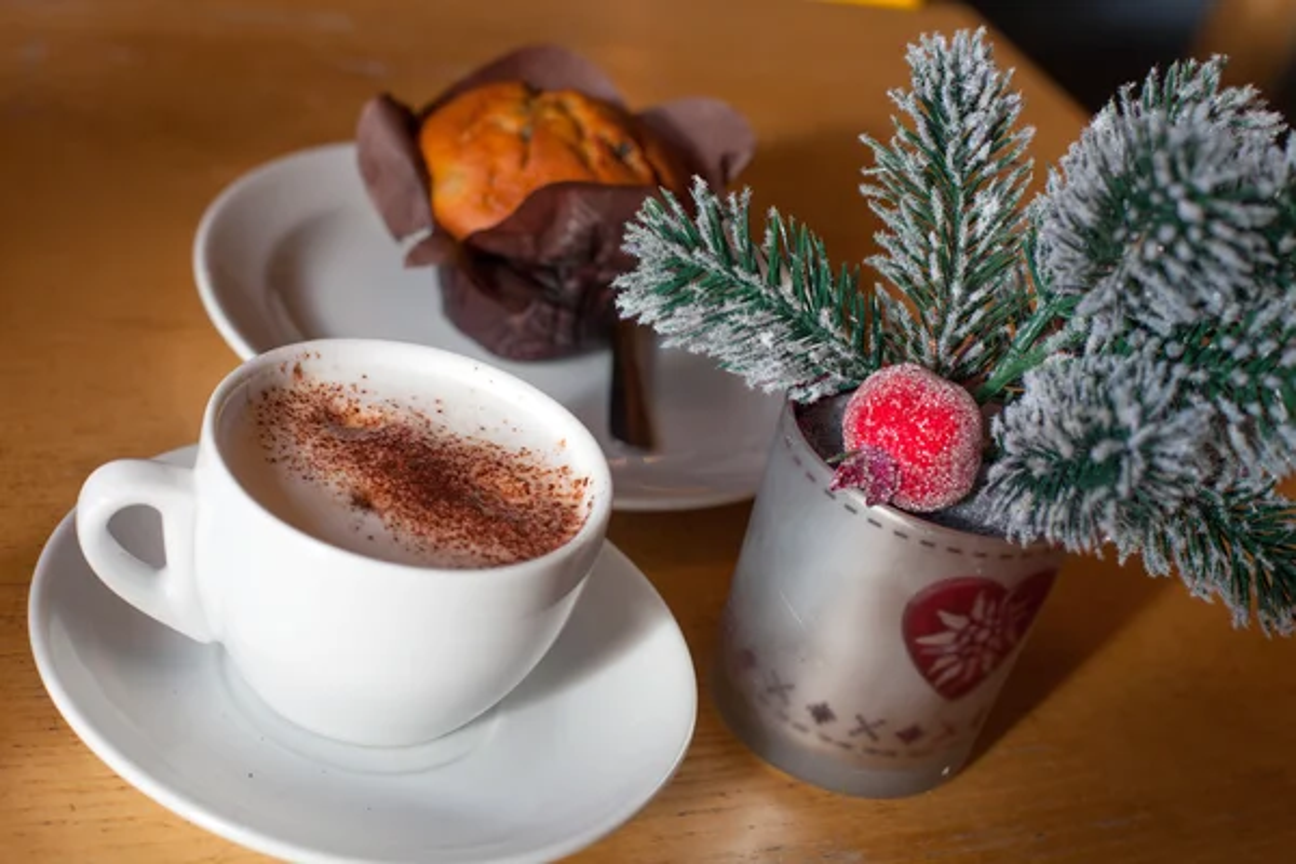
At full length, the white saucer at pixel (363,288) measures close to 18.6 centimeters.
Measured across, the metal tin vase at pixel (865,631) comes to 8.1 centimeters.
The physical width of the muffin at pixel (534,193) comes out to 9.3 centimeters.
From the image, the width of the white coffee cup at pixel (335,595) is estimated at 10.7 centimeters.
Straight-line distance, the metal tin vase at pixel (865,631) to the muffin at pixel (534,193): 20.0 centimeters.
